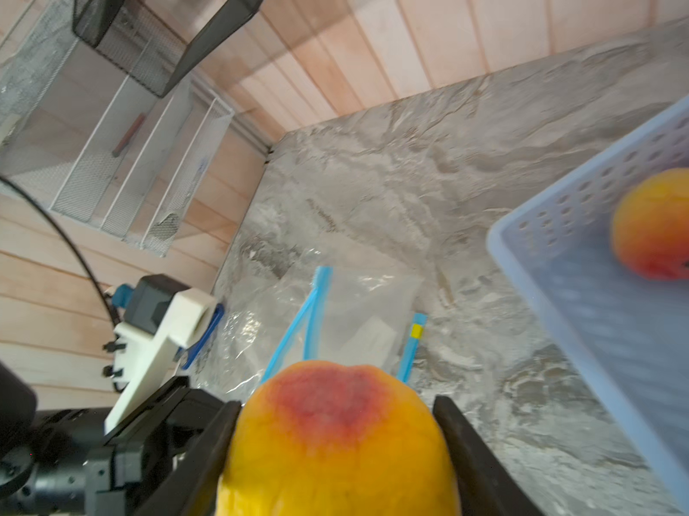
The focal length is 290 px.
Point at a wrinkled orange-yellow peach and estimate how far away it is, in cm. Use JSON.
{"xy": [339, 448], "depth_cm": 6.7}
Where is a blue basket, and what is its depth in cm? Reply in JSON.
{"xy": [661, 345], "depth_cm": 20.3}
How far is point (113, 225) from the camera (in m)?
0.54
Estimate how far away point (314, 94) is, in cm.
56.5
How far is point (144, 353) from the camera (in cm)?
17.9
